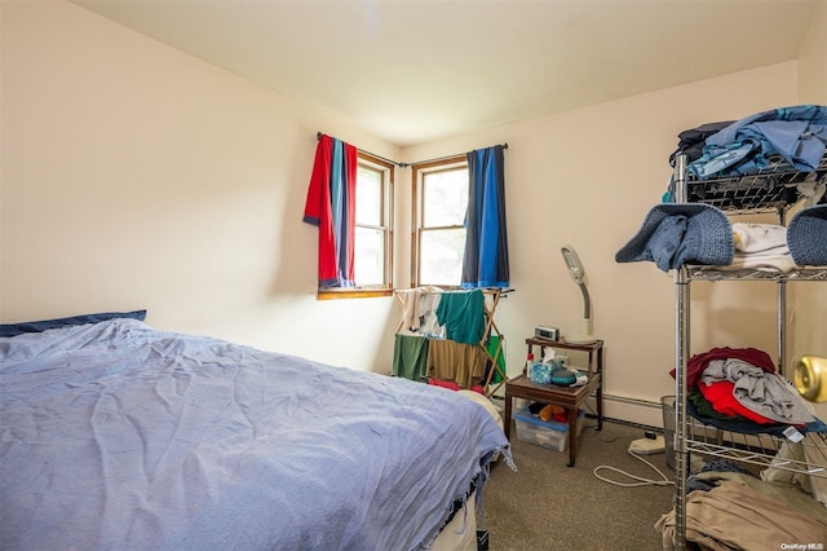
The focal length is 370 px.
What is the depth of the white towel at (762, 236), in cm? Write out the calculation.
Edge pixels: (733, 237), (786, 237)
Physical size ≈ 16.6 cm
Size in pixels = 786 − 733 = 53 px
Depth = focal length × physical size / size in pixels = 370 × 16.6 / 53 = 115.9 cm
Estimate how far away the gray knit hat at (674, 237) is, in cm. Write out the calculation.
Edge pixels: (614, 254), (734, 254)
Physical size ≈ 38.0 cm
Size in pixels = 734 − 614 = 120 px
Depth = focal length × physical size / size in pixels = 370 × 38.0 / 120 = 117.2 cm
